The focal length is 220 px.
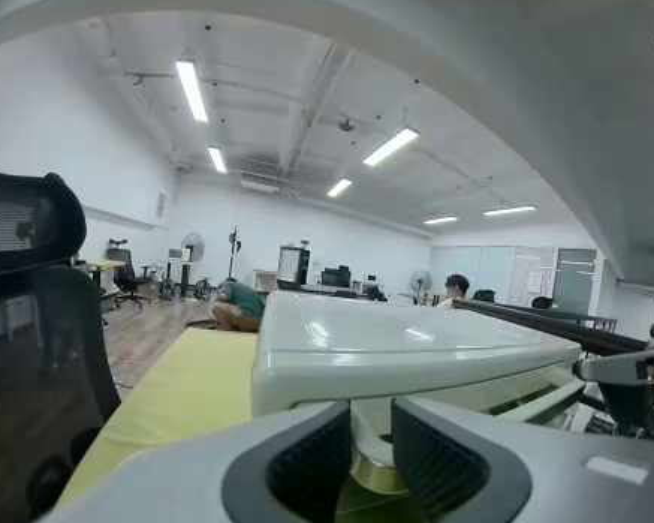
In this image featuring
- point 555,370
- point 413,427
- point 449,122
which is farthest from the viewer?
point 449,122

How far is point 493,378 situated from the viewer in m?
0.15

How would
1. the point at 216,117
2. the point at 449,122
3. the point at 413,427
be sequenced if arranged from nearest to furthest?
the point at 413,427, the point at 449,122, the point at 216,117

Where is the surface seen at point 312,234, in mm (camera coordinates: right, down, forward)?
(-404, -721, 6119)

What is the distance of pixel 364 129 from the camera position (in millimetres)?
3699

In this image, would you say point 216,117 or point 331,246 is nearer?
point 216,117

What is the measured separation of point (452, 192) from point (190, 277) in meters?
6.49

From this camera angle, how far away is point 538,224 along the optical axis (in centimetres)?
397.4

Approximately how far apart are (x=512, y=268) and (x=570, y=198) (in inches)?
138.51

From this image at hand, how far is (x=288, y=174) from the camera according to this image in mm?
5759

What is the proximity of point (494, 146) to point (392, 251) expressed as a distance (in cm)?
360.2

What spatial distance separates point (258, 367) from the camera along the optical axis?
0.384ft

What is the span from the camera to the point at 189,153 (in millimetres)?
4714

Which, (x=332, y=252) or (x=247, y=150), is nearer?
(x=247, y=150)

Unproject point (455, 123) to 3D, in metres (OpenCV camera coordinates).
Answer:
(1.832, -2.164, 2.840)

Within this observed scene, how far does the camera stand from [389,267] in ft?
19.27

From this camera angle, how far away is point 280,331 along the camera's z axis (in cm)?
16.7

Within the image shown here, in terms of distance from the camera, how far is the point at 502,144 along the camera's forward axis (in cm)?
280.9

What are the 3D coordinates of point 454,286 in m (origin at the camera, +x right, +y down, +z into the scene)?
(1.305, 0.244, 2.075)

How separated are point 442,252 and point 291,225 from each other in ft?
13.54

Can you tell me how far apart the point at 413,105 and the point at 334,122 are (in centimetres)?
139.7

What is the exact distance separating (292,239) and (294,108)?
10.640 feet

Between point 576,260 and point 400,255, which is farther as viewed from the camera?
point 400,255
